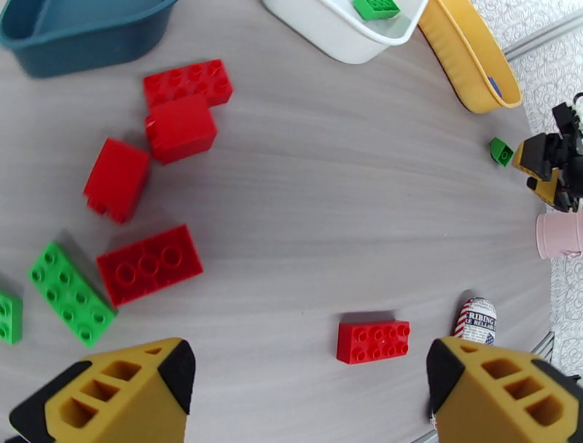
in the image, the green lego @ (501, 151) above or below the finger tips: above
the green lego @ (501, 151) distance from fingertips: 17.5 in
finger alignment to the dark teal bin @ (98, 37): left: 5.1 in, up: 4.8 in
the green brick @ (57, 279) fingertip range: 6.2 in
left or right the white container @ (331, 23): right
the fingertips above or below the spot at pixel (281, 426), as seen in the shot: above
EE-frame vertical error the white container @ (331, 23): up: 5.0 in
